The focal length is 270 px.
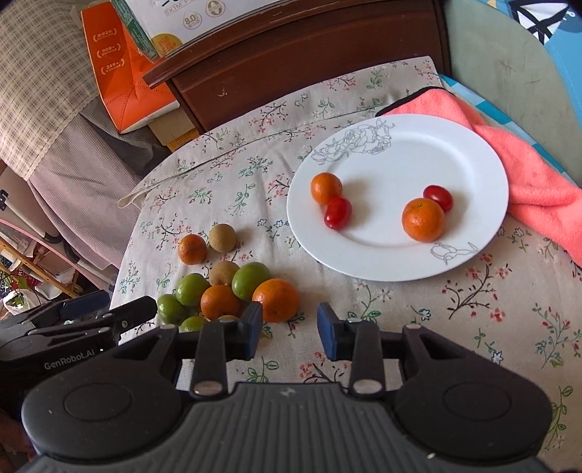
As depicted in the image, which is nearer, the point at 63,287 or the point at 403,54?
the point at 403,54

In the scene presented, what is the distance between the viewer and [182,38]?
0.313 m

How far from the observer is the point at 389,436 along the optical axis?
0.040 meters

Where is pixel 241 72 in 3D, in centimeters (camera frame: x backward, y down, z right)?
(-33.9, -25.6, -6.8)

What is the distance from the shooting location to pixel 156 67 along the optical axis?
0.300 meters

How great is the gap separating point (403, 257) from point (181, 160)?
1.243 feet

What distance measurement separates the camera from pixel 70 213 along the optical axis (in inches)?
19.39

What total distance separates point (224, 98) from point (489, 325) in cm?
43.5

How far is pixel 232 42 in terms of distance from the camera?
289 millimetres

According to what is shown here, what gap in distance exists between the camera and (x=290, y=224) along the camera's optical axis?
0.235 metres

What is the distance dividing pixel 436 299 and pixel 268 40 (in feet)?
1.231

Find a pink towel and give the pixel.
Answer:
(527, 170)

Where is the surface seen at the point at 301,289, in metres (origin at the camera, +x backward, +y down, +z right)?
(-0.208, 0.034, 0.011)

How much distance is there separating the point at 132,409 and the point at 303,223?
20.2 cm

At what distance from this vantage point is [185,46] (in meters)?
0.322

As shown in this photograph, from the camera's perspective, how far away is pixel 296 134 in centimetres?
35.1

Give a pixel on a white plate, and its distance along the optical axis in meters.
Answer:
(411, 145), 0.243 meters

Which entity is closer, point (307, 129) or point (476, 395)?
point (476, 395)

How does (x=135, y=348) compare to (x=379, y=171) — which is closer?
(x=135, y=348)
